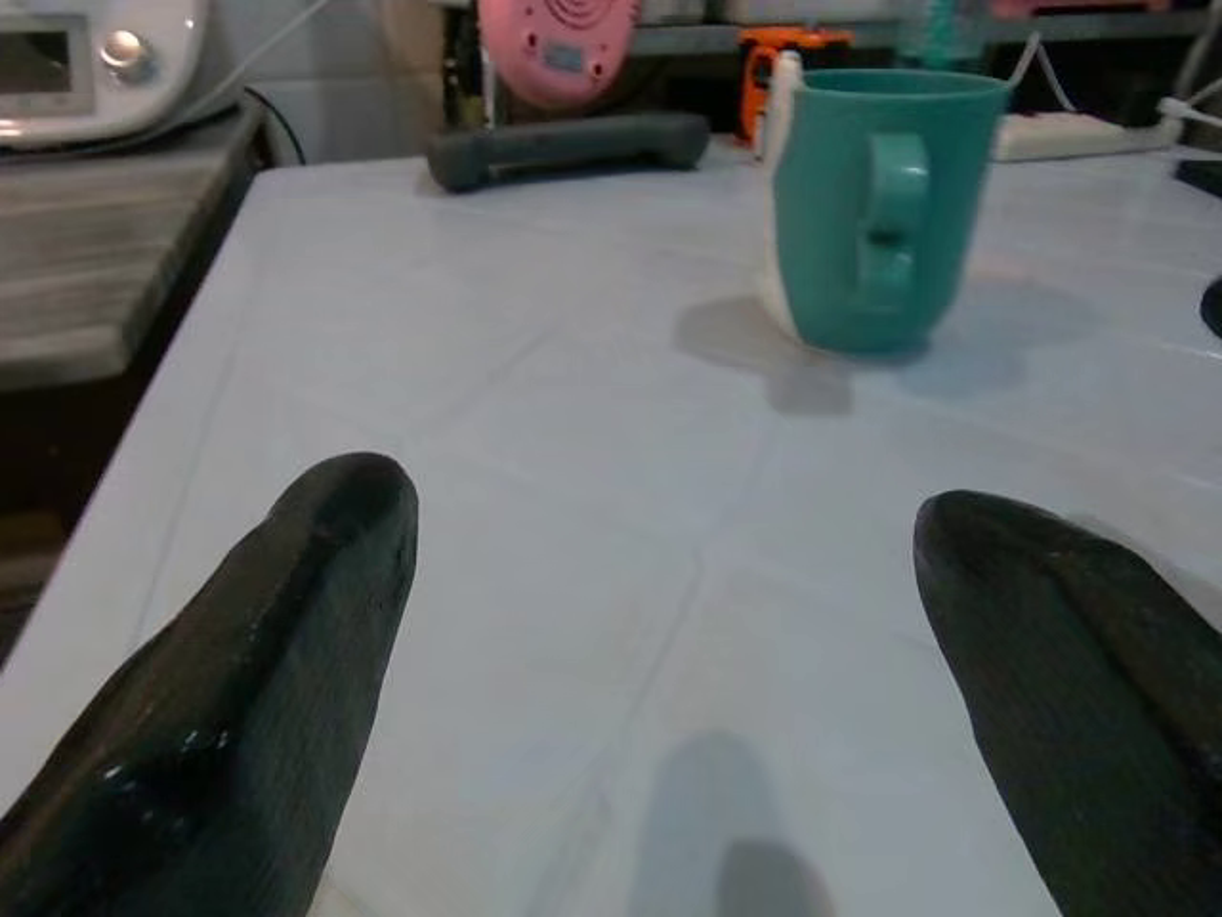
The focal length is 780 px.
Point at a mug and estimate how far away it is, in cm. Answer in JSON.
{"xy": [881, 157], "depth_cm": 23.9}
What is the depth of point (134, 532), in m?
0.23
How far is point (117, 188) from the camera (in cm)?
53.9
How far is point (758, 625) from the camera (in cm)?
19.3
